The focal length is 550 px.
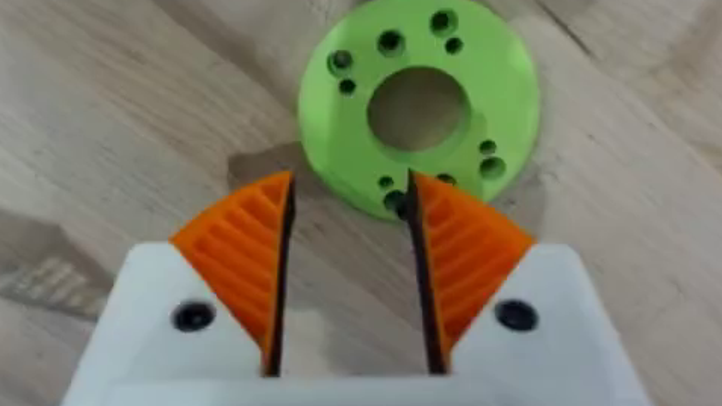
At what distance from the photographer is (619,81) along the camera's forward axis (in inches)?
8.52

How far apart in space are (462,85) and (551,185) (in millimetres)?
66

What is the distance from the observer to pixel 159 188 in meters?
0.232

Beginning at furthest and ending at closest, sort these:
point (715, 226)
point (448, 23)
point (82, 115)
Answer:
point (715, 226) > point (82, 115) > point (448, 23)

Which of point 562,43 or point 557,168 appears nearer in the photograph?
point 562,43

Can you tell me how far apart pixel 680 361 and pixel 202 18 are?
26.3cm

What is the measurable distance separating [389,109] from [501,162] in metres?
0.048

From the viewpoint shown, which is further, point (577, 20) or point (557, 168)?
point (557, 168)

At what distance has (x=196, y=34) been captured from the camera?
0.679ft

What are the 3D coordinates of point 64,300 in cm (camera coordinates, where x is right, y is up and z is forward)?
(-13.6, -4.5, 25.3)

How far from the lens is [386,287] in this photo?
0.252m

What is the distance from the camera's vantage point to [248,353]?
4.27 inches

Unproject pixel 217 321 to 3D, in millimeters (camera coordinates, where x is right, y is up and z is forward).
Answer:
(-30, -25, 116)

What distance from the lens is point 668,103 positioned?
8.68 inches

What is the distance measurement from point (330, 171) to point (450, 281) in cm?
9.0

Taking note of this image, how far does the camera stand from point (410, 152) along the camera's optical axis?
0.220 metres

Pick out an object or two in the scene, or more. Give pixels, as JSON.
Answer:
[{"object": "lime-green ring", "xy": [418, 102]}]

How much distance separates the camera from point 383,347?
0.265 meters
